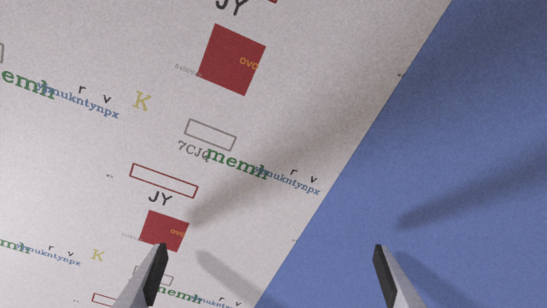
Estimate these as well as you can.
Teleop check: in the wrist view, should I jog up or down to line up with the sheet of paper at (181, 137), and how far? 48 millimeters up
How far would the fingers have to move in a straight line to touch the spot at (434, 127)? 81 millimeters
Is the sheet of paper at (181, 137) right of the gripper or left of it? Left
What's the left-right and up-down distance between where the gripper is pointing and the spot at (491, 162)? 86 millimeters right; 38 millimeters up
